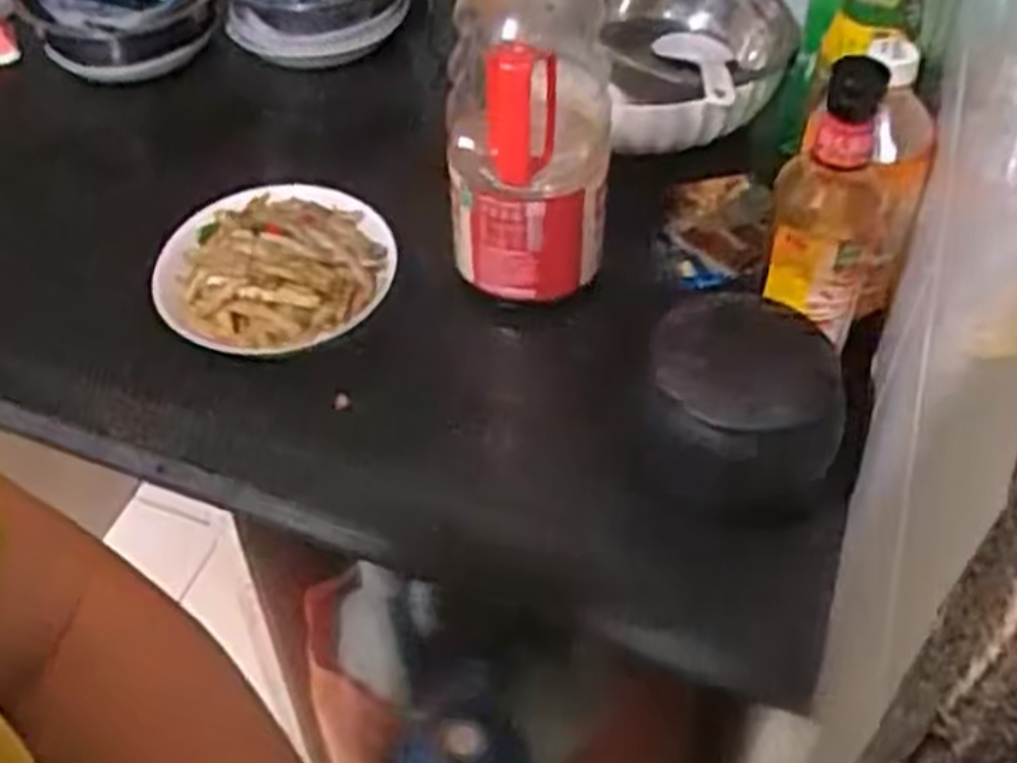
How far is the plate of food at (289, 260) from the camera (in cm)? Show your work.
Edges: (153, 269), (397, 269)
True span ≈ 18.9 cm
Span in pixels = 397 - 153 = 244 px
Focal length ≈ 1090 px
Distance = focal length * true span / span in pixels = 1090 * 18.9 / 244 = 84.4 cm
